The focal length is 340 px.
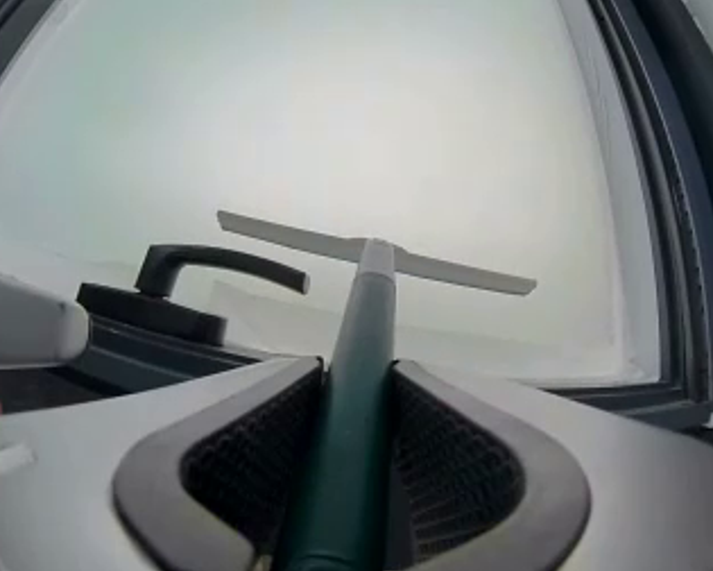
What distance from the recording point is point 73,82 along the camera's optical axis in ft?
0.915

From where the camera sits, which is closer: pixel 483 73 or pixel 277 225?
pixel 277 225

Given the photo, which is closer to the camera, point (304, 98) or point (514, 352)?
point (514, 352)

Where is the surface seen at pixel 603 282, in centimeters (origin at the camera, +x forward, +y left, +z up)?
(26.4, -21.4, -0.6)

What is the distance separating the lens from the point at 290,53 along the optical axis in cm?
29.1

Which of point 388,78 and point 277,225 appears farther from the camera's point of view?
point 388,78

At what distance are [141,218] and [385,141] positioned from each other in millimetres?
221

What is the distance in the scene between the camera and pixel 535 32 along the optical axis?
0.309 m

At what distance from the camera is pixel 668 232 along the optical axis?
207mm

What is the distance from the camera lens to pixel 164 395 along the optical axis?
7.4cm

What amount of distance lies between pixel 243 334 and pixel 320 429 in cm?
16.3

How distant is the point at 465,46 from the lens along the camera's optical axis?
0.300 meters

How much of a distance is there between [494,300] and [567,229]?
0.097 metres

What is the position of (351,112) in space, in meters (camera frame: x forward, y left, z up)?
(0.281, 0.005, 0.155)

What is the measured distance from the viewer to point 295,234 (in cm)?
25.1

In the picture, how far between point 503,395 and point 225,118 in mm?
305

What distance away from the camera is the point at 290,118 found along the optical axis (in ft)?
0.911

